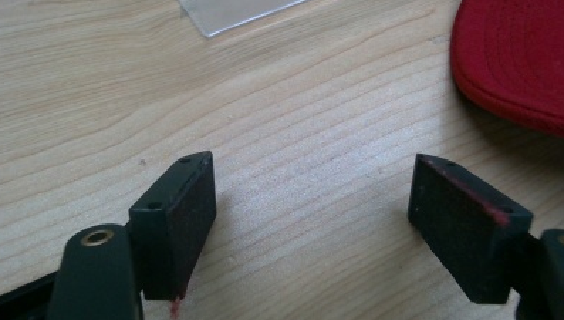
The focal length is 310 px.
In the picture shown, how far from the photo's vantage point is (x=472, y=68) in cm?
18.5

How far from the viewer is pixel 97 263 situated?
0.061 meters

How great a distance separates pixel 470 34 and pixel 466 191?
0.164m

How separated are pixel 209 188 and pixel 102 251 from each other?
50 mm

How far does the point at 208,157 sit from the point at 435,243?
85mm

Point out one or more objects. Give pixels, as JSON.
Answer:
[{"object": "clear sheet", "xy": [245, 3]}]

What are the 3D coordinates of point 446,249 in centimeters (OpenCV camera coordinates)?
(5.0, 2.7, 9.4)

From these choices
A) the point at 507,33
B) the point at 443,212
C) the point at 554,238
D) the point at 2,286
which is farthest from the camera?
the point at 507,33

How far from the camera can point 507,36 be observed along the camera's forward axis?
19.6cm

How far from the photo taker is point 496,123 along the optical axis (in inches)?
7.30

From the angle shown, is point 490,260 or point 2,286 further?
point 2,286

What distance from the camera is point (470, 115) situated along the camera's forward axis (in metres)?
0.187

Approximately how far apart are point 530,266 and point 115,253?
93 mm

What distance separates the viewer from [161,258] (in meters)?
0.074

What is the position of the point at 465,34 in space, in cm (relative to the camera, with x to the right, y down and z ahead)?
(12.1, -8.2, 20.1)

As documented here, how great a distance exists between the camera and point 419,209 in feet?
0.394

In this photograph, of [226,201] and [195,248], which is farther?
[226,201]

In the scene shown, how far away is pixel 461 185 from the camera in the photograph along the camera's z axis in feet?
0.288
